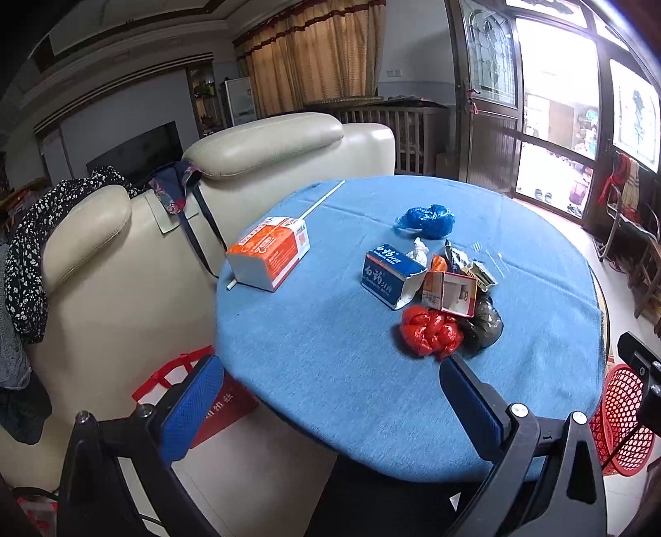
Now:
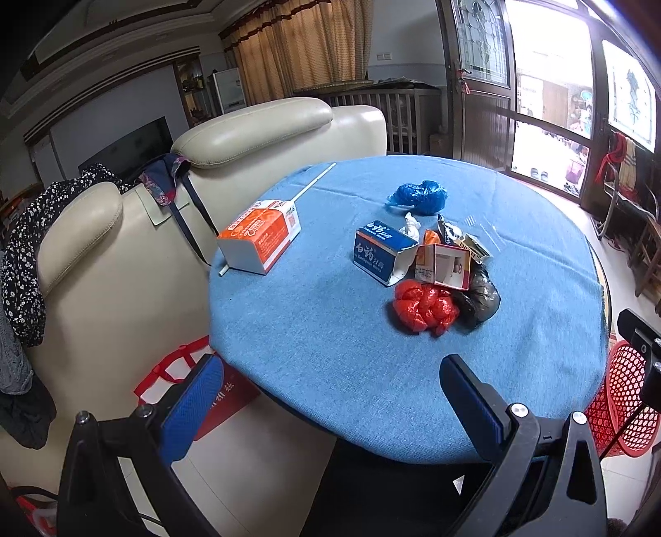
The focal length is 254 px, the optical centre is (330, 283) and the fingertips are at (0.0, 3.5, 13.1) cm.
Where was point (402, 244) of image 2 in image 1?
[410, 269]
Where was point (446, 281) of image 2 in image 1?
[452, 307]
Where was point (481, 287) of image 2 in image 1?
[486, 314]
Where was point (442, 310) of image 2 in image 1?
[447, 336]
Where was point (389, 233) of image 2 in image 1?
[398, 257]
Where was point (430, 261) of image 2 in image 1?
[438, 288]
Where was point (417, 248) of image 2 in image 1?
[425, 273]
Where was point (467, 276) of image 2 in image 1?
[473, 303]
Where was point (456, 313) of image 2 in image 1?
[461, 339]
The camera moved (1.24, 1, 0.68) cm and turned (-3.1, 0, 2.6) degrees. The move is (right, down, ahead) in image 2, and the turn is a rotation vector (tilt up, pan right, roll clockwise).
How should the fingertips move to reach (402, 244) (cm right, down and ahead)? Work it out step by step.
Same point in image 1: (410, 269)
Lens distortion: small
With the camera's turn undone = (410, 269) rotated by (3.1, 0, -2.6) degrees = (409, 252)
Disparity in y = 252 − 244 = 8 px, too small to triangulate
Estimated depth ≈ 32.7 cm
Right of the camera ≈ 9.6 cm
Down from the camera ≈ -5.2 cm
Offset = (right, down, depth) − fingertips = (9.6, -5.2, 32.7) − (0.0, 3.5, 13.1) = (9.6, -8.7, 19.6) cm
Between the fingers? no
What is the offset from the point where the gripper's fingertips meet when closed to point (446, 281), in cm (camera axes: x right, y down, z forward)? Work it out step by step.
Same point in image 1: (452, 307)
Lens distortion: small
With the camera's turn undone = (452, 307) rotated by (3.1, 0, -2.6) degrees = (452, 288)
Disparity in y = 288 − 281 = 7 px, too small to triangulate
Estimated depth ≈ 27.6 cm
Right of the camera ≈ 13.6 cm
Down from the camera ≈ -0.2 cm
Offset = (right, down, depth) − fingertips = (13.6, -0.2, 27.6) − (0.0, 3.5, 13.1) = (13.6, -3.7, 14.5) cm
Between the fingers? no
